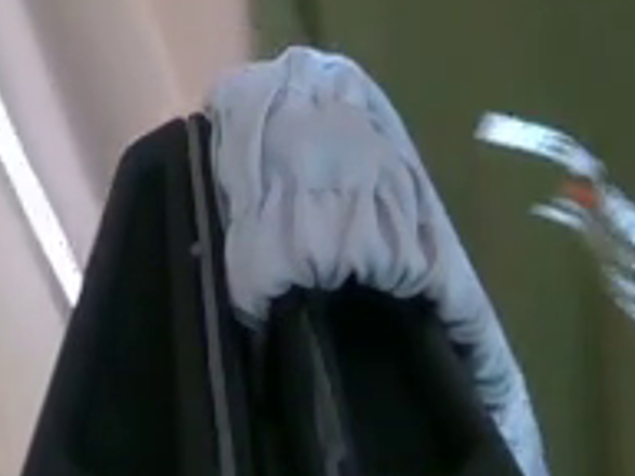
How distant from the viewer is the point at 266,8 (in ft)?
1.636

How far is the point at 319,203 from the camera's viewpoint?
0.328ft

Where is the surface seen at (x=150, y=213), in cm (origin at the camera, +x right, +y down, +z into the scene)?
(-1.6, -0.2, 10.3)

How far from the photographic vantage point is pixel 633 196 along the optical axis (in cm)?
46.5

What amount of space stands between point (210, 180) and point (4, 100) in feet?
1.689

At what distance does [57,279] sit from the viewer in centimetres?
69.4

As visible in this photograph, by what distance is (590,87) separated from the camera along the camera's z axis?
0.446 m

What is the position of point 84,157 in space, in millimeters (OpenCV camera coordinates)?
(-137, -48, 620)

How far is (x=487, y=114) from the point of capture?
0.497 meters

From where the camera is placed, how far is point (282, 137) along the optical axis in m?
0.101

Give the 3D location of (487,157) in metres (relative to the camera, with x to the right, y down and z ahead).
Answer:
(0.076, -0.038, 0.516)

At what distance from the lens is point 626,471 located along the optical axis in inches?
23.46

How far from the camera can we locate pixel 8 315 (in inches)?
28.38
